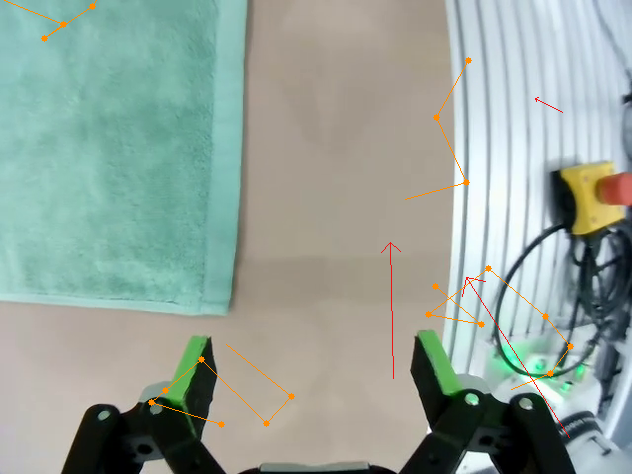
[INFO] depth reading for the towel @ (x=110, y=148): 8 in.
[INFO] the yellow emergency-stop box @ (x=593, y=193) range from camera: 13 in.
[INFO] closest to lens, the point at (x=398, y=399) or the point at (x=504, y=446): The point at (x=504, y=446).
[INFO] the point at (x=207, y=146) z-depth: 8 in.
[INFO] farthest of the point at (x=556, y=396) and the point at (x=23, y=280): The point at (x=556, y=396).
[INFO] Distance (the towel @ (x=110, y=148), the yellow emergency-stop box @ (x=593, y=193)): 18 in.
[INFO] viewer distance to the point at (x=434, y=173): 9 in.
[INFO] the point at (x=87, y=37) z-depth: 7 in.
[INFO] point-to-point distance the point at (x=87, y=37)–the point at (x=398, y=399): 14 in.
